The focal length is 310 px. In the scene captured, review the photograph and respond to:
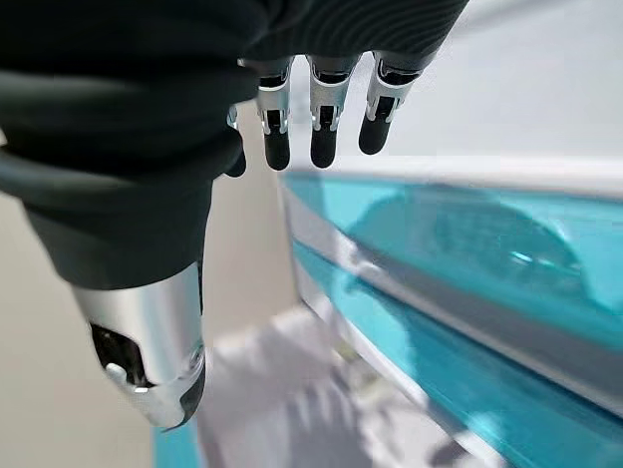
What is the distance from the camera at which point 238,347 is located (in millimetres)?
307

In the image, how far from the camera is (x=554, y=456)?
125mm

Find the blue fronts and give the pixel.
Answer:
(468, 246)

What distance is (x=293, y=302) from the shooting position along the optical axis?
25.43 inches

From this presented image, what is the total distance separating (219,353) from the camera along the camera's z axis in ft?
0.980

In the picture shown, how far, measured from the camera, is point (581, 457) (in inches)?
4.55

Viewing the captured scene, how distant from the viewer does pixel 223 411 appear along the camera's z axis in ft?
0.998

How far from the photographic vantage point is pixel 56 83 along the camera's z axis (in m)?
0.038
